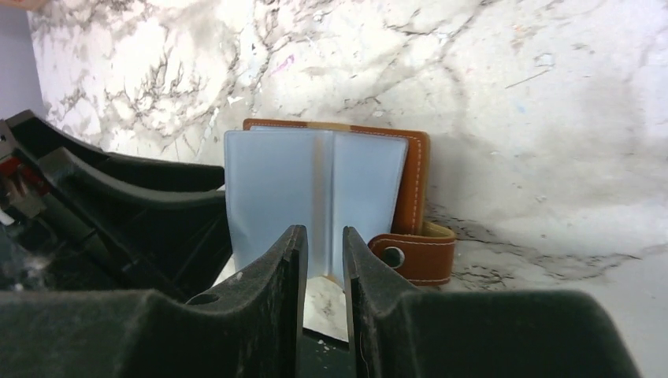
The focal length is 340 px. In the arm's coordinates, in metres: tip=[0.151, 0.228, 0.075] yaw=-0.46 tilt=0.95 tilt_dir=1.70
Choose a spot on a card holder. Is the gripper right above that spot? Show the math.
Card holder: pixel (416, 247)
Where the gripper would land: (394, 212)
Error right in the image ~ 0.034 m
Error up in the image ~ -0.005 m
Image right, in the arm's axes = (cos(yaw), sin(yaw)) = (cos(-0.46), sin(-0.46)) = (0.896, -0.444)
Image up, in the arm's axes = (-sin(yaw), cos(yaw)) = (0.444, 0.896)
Move = error right * image right + error up * image up = 0.034 * (0.896, -0.444) + (-0.005) * (0.444, 0.896) = (0.028, -0.020) m
Target = tip + move = (0.151, 0.228) + (0.028, -0.020) = (0.179, 0.208) m
Distance to move = sqrt(0.028**2 + (-0.020)**2) = 0.034 m
Lined up (within 0.02 m)? 0.034 >= 0.02, so no
